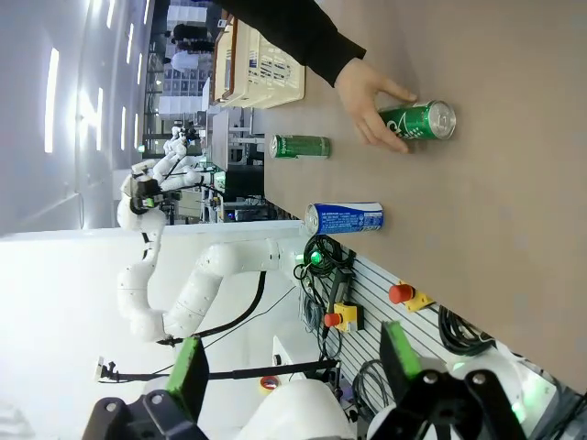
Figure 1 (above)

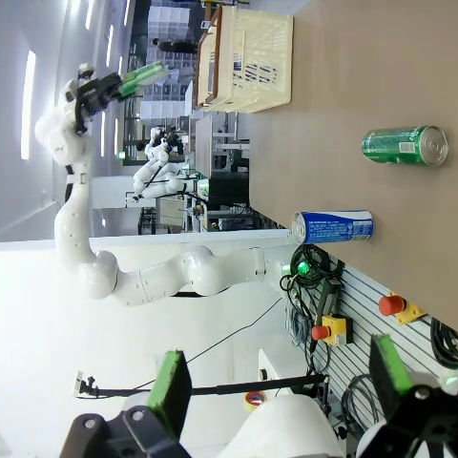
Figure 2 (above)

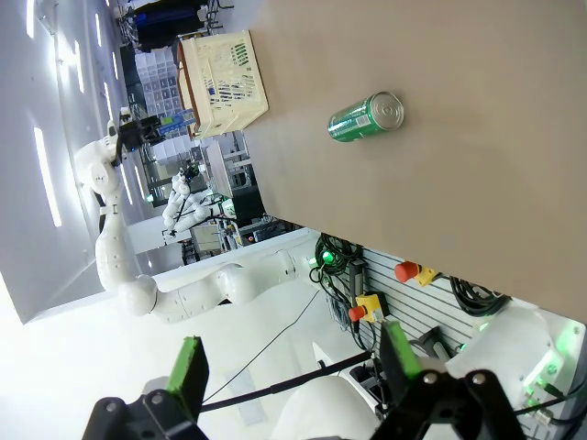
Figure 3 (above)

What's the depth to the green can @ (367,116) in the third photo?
40.1 centimetres
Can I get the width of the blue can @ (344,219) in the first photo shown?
5.1 centimetres
